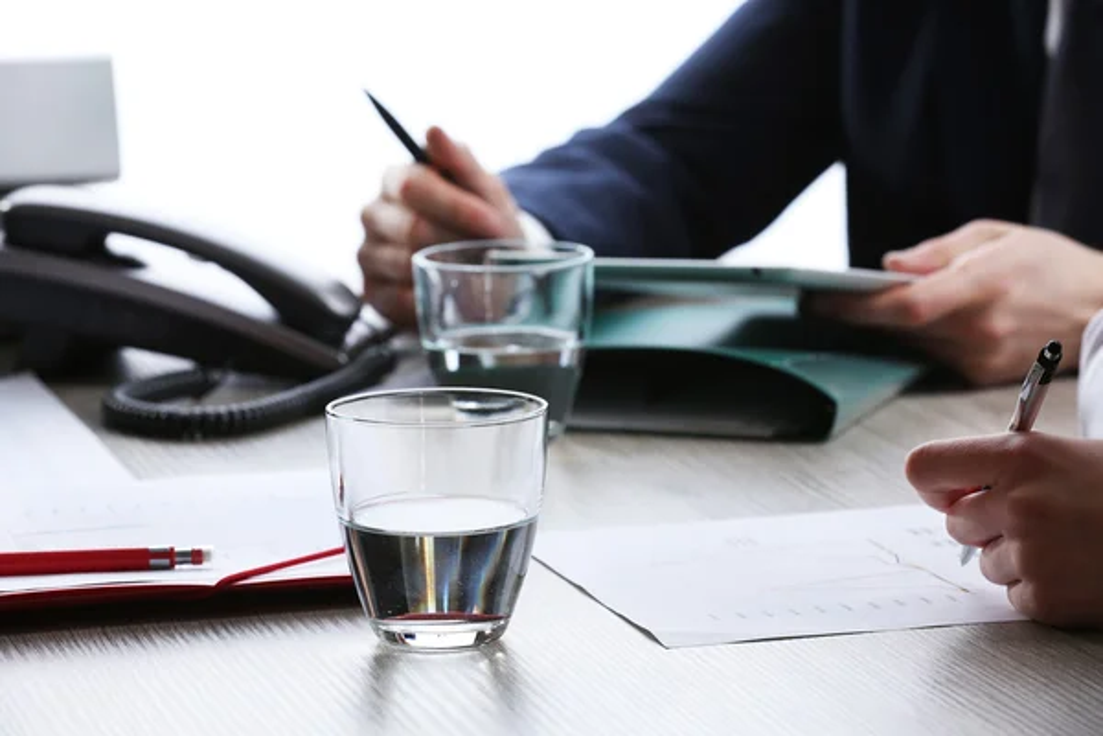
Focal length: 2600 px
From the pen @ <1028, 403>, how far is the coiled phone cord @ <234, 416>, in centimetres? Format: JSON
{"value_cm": 43.9}

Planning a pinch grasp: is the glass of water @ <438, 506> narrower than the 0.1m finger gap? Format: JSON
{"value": true}

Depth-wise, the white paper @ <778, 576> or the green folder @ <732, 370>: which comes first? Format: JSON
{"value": "white paper"}

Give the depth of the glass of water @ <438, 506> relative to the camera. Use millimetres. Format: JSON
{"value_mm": 962}

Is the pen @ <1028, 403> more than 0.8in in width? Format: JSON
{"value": false}

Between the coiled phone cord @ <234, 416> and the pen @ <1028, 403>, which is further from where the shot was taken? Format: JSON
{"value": "coiled phone cord"}

